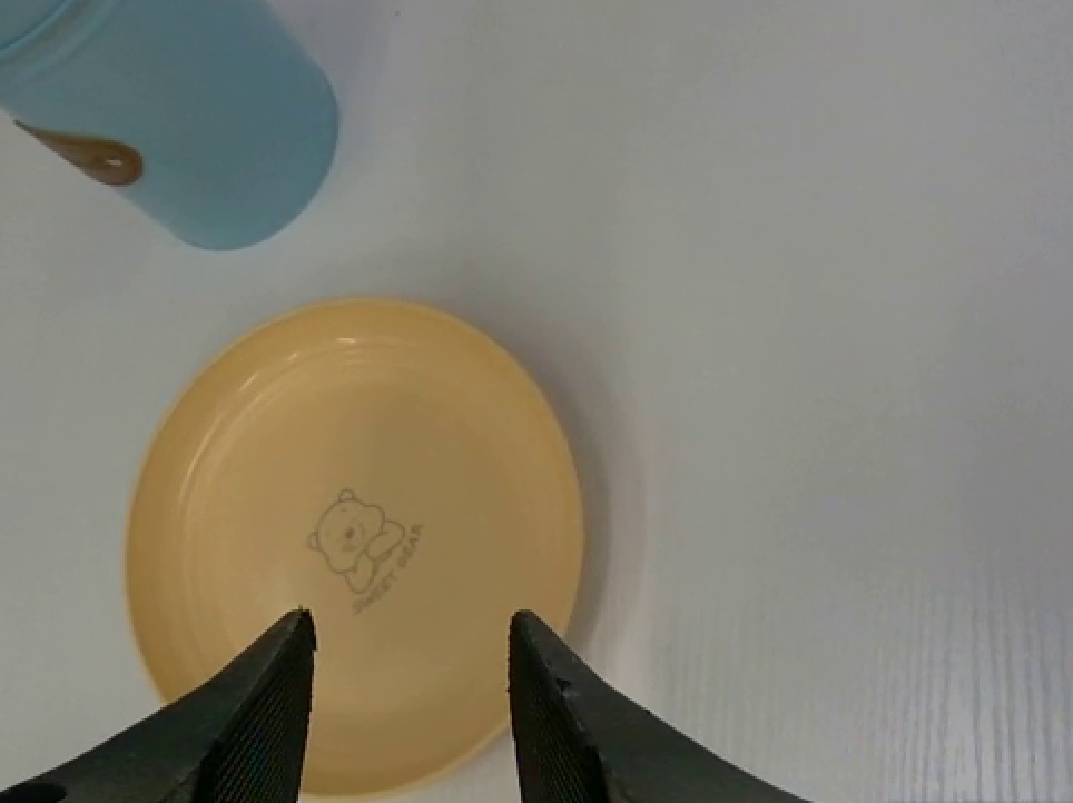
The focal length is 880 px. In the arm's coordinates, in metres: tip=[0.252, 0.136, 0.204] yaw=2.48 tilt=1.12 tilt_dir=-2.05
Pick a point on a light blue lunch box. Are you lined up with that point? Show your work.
Light blue lunch box: at (163, 96)
Going straight down, the gripper lands at: (596, 661)
Gap right in the image ≈ -0.130 m
Gap up in the image ≈ 0.199 m
Image right, in the arm's axes = (cos(yaw), sin(yaw)) = (cos(2.48), sin(2.48)) = (-0.789, 0.614)
Image up, in the arm's axes = (-sin(yaw), cos(yaw)) = (-0.614, -0.789)
Move = gap right × image right + gap up × image up = -0.130 × (-0.789, 0.614) + 0.199 × (-0.614, -0.789) = (-0.020, -0.237) m
New position = tip + move = (0.252, 0.136) + (-0.020, -0.237) = (0.232, -0.101) m
Distance to move = √((-0.020)² + (-0.237)²) = 0.238 m
Lined up (within 0.02 m)? 0.238 ≥ 0.02, so no
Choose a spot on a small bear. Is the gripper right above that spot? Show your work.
Small bear: at (366, 550)
Going straight down, the gripper lands at: (596, 661)
Gap right in the image ≈ -0.091 m
Gap up in the image ≈ 0.046 m
Image right, in the arm's axes = (cos(yaw), sin(yaw)) = (cos(2.48), sin(2.48)) = (-0.789, 0.614)
Image up, in the arm's axes = (-sin(yaw), cos(yaw)) = (-0.614, -0.789)
Move = gap right × image right + gap up × image up = -0.091 × (-0.789, 0.614) + 0.046 × (-0.614, -0.789) = (0.044, -0.092) m
New position = tip + move = (0.252, 0.136) + (0.044, -0.092) = (0.296, 0.044) m
Distance to move = √(0.044² + (-0.092)²) = 0.102 m
Lined up (within 0.02 m)? 0.102 ≥ 0.02, so no
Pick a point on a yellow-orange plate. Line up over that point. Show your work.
Yellow-orange plate: at (194, 474)
Going straight down, the gripper lands at: (596, 661)
Gap right in the image ≈ -0.171 m
Gap up in the image ≈ 0.083 m
Image right, in the arm's axes = (cos(yaw), sin(yaw)) = (cos(2.48), sin(2.48)) = (-0.789, 0.614)
Image up, in the arm's axes = (-sin(yaw), cos(yaw)) = (-0.614, -0.789)
Move = gap right × image right + gap up × image up = -0.171 × (-0.789, 0.614) + 0.083 × (-0.614, -0.789) = (0.084, -0.170) m
New position = tip + move = (0.252, 0.136) + (0.084, -0.170) = (0.336, -0.034) m
Distance to move = √(0.084² + (-0.170)²) = 0.190 m
Lined up already (within 0.02 m)? 0.190 ≥ 0.02, so no
